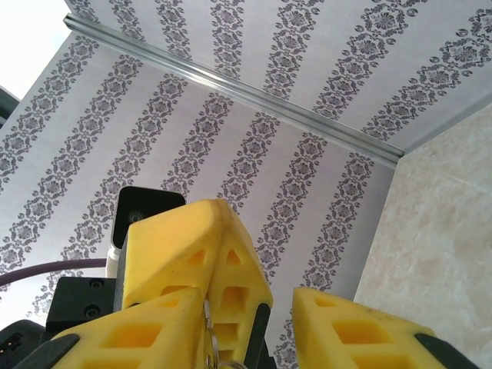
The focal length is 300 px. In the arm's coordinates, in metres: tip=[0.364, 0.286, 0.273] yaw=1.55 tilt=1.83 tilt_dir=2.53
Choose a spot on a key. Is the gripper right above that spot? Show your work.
Key: pixel (209, 340)
Spot straight below the gripper: (248, 302)
Error right in the picture: about -0.018 m
Error up in the picture: about 0.011 m (measured in the arm's xy plane; from this camera angle, the point appears below the landing spot)
Picture right, in the arm's axes = (cos(yaw), sin(yaw)) = (cos(1.55), sin(1.55)) = (0.021, 1.000)
Picture up, in the arm's axes = (-sin(yaw), cos(yaw)) = (-1.000, 0.021)
Move = error right * picture right + error up * picture up = -0.018 * (0.021, 1.000) + 0.011 * (-1.000, 0.021) = (-0.011, -0.018) m
Target = tip + move = (0.364, 0.286) + (-0.011, -0.018) = (0.353, 0.268) m
Distance to move = sqrt((-0.011)^2 + (-0.018)^2) = 0.021 m
Lined up (within 0.02 m)? 0.021 >= 0.02, so no
